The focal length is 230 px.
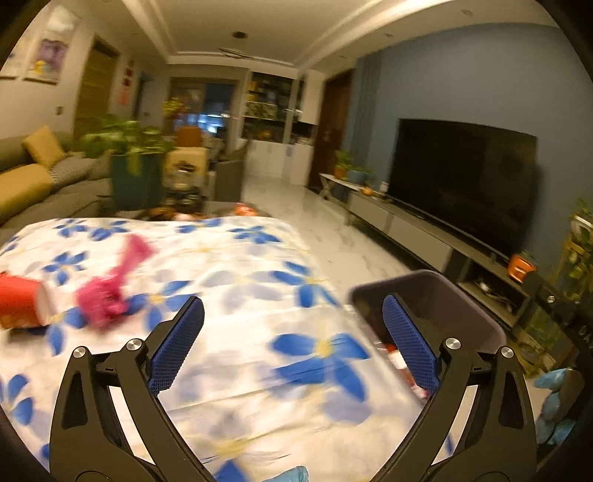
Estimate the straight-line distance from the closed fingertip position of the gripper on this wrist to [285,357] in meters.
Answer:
0.076

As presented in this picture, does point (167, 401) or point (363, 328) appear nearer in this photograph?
point (167, 401)

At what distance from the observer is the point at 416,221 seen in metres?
1.617

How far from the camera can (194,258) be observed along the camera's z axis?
299mm

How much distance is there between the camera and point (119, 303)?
0.170m

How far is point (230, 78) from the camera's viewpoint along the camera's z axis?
12.007ft

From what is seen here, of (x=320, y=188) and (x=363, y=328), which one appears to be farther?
(x=320, y=188)

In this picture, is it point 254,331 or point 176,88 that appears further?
point 176,88

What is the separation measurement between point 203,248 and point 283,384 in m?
0.245

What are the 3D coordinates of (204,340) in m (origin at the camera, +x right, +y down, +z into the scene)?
(-0.078, 0.090, 0.171)

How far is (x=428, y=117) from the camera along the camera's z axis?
1.642m

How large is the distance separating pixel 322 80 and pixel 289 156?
1.758 meters

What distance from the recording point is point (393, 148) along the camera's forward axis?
2169 mm

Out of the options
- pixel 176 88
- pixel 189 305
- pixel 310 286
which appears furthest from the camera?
pixel 176 88

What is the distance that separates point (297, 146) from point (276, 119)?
84.2cm

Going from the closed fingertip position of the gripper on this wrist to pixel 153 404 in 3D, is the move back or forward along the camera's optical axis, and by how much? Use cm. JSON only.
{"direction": "back", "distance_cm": 9.2}

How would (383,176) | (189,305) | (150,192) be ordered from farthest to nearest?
(383,176)
(150,192)
(189,305)

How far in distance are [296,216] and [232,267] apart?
2.205 m

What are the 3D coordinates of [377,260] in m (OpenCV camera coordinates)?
(0.662, 0.179, 1.710)

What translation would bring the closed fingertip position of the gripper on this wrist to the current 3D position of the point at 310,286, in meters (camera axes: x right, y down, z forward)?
(0.021, 0.024, 0.140)

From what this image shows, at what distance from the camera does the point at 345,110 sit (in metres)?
3.094

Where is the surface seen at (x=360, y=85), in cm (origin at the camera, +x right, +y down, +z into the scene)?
(95.5, -218.9, 260.5)

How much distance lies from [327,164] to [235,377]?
3.833m

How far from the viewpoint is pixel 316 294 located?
26.0 centimetres

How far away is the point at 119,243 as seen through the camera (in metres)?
0.304

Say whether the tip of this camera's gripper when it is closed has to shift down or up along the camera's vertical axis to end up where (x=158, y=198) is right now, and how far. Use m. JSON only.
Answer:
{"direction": "up", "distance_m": 0.140}

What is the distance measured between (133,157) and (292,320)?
446 mm
